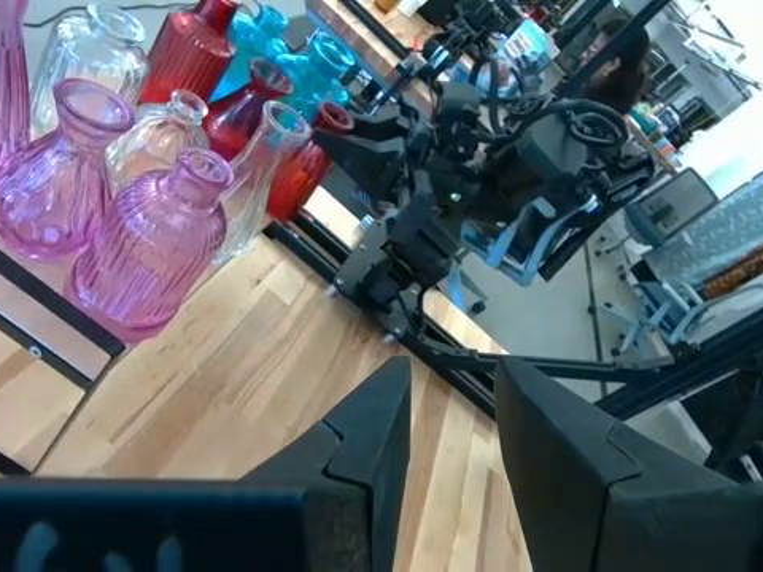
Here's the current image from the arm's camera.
### Looking from the camera, where would a wedge on the red vase located at (302, 169) stop it from drifting sideways into the smaller pink bottle vase located at (51, 193), left or right?
left

### If the camera focused exactly on the red vase located at (302, 169), would the smaller pink bottle vase located at (51, 193) be blurred because it lies in front of the focus or behind the focus?
in front of the focus

### As a shutter curtain closes across the frame starting from the right, which is hidden last, the smaller pink bottle vase located at (51, 193) or the red vase located at (302, 169)?
the smaller pink bottle vase

